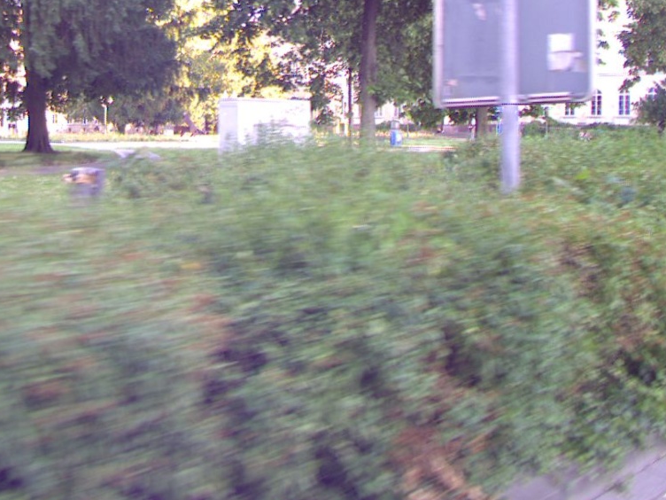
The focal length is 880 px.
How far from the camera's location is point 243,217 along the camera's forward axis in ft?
10.9

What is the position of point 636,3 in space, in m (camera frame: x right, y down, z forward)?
(10.89, -8.75, 34.17)

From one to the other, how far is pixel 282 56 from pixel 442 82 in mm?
15508

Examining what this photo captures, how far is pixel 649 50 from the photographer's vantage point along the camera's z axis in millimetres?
35281

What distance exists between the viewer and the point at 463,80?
557 cm

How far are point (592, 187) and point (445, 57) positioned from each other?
49.8 inches

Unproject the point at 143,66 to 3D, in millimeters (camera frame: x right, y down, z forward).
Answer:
(-4495, -4199, 20314)

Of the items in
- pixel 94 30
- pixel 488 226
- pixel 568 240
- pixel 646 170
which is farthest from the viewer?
pixel 94 30

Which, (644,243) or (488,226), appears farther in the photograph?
(644,243)

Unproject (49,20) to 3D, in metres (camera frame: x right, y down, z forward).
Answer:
(-5.79, -4.48, 17.00)

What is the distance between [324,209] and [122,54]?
17.9 metres

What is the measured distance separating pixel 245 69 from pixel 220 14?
138 centimetres

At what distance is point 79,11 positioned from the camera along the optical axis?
1780cm

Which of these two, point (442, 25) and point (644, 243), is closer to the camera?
point (644, 243)

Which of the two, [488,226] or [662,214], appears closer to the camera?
[488,226]

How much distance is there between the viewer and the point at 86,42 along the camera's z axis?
19.5 m

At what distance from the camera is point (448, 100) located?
18.3ft

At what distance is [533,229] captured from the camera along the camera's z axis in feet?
13.1

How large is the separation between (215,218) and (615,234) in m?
1.99

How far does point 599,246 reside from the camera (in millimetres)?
4363

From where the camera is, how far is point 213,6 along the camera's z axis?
20.3 metres

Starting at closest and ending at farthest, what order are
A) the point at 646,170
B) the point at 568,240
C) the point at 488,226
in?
the point at 488,226, the point at 568,240, the point at 646,170

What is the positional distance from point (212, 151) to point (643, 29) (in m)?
28.3
